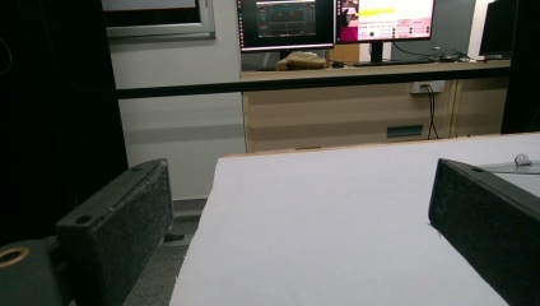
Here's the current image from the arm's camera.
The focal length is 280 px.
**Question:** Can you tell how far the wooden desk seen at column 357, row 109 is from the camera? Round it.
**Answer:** Approx. 5 feet

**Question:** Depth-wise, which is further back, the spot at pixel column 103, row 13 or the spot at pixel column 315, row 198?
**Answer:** The spot at pixel column 103, row 13

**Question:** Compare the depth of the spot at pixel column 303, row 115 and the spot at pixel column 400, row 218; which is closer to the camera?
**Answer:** The spot at pixel column 400, row 218

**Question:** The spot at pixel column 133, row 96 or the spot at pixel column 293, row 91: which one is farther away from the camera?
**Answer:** The spot at pixel column 293, row 91

